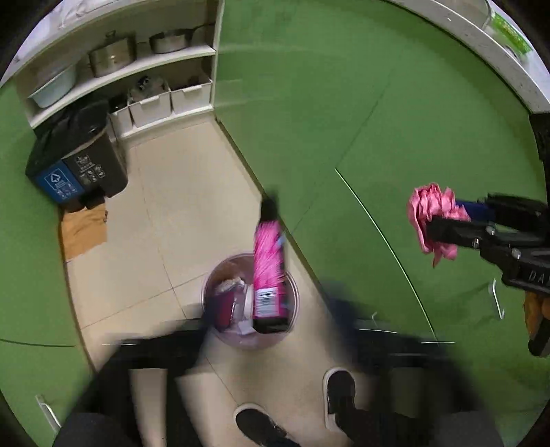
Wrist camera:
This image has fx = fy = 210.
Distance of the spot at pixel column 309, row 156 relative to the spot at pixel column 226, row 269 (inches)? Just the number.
13
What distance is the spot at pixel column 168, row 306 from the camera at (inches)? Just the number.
24
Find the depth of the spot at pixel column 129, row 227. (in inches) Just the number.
27
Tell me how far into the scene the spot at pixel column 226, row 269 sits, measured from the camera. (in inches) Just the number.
20
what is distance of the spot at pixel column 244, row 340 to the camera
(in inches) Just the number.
18
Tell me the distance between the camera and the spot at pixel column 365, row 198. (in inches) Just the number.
15
